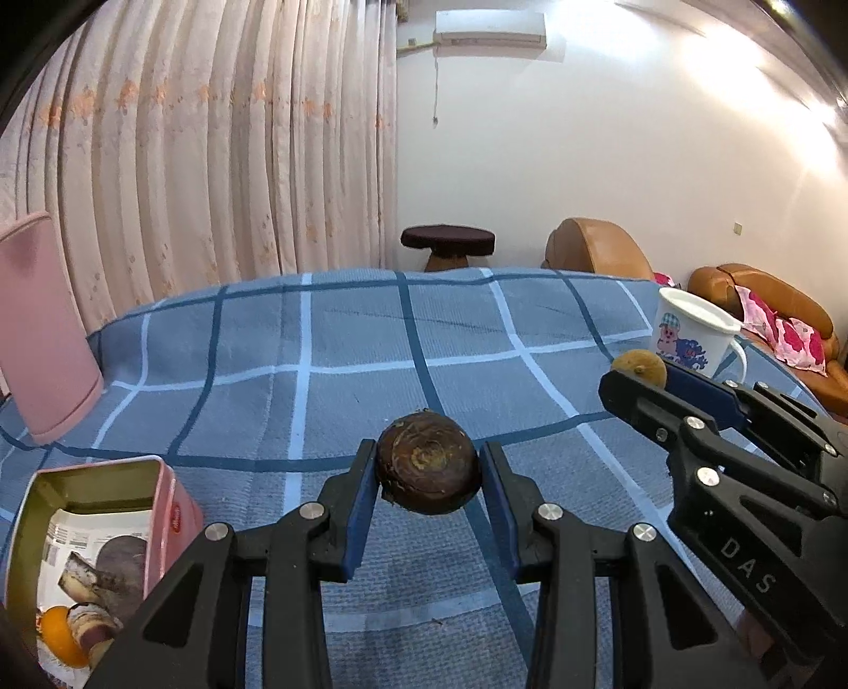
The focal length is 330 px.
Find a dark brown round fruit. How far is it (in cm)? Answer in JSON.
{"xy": [427, 470], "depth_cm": 10.3}
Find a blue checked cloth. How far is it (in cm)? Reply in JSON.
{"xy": [345, 371], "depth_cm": 27.9}
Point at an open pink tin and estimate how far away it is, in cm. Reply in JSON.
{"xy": [175, 509], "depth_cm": 11.7}
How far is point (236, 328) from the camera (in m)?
0.29
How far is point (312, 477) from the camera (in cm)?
18.5
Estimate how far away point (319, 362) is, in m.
0.28
